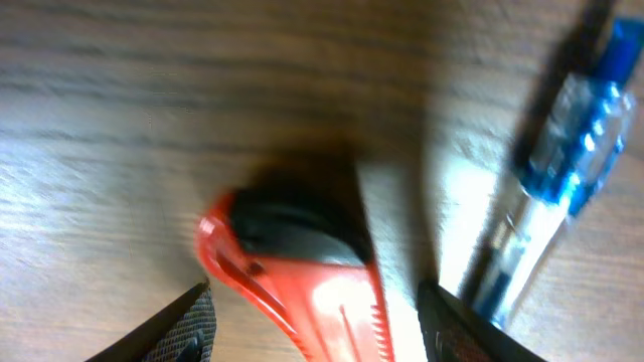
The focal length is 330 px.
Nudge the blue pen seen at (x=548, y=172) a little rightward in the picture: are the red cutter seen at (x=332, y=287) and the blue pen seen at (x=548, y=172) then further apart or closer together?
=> Further apart.
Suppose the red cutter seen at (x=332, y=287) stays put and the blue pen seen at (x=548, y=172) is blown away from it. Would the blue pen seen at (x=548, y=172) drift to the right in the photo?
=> Yes.
